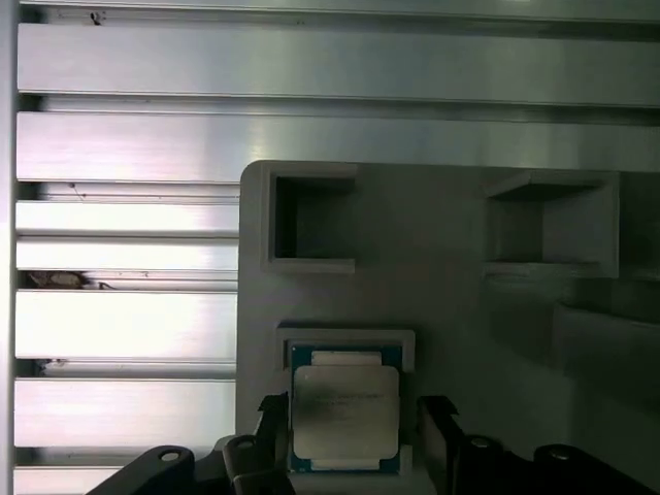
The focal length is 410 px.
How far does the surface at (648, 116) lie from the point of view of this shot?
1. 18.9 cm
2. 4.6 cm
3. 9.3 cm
1
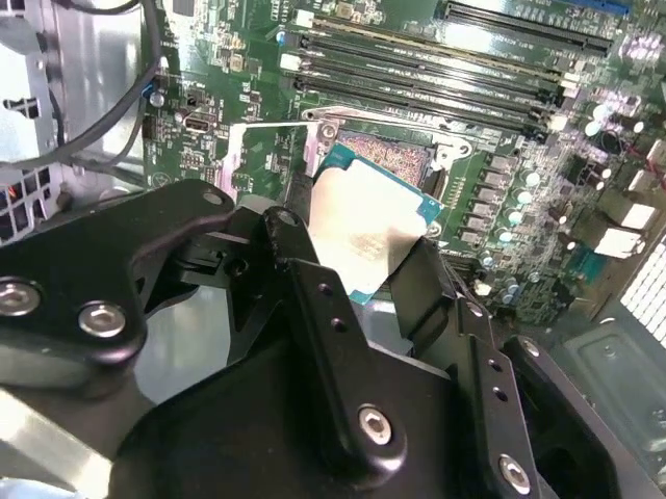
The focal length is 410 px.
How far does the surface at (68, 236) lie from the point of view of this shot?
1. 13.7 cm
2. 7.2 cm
2
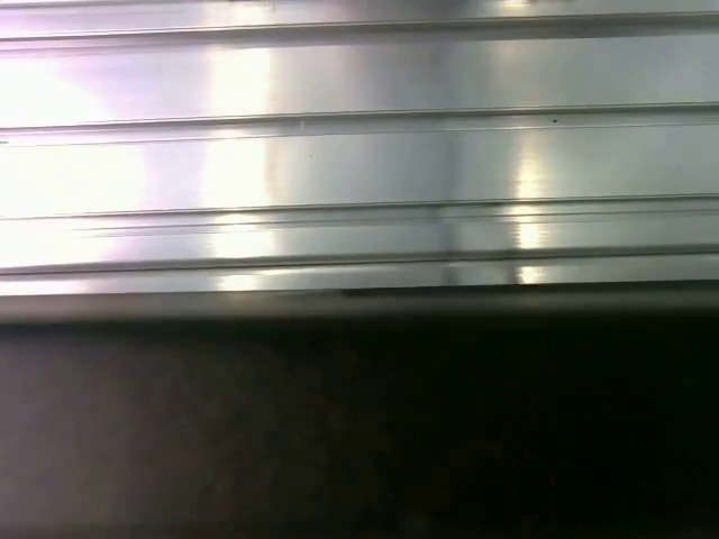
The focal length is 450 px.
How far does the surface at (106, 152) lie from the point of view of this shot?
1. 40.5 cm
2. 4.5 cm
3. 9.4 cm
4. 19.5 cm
4
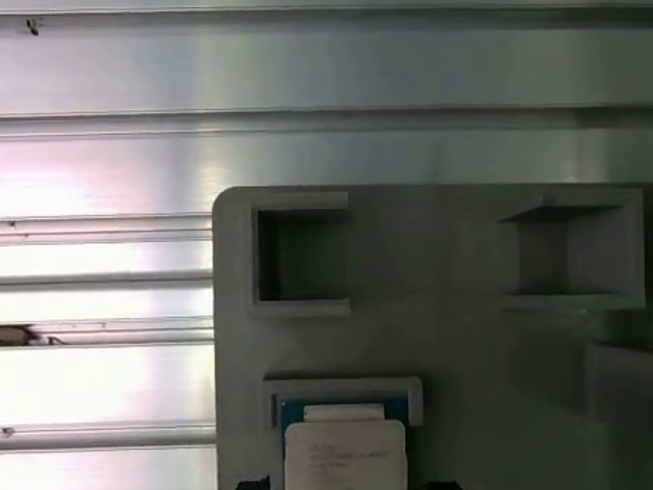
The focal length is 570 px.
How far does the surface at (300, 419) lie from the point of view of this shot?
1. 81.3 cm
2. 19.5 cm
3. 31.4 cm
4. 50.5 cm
2
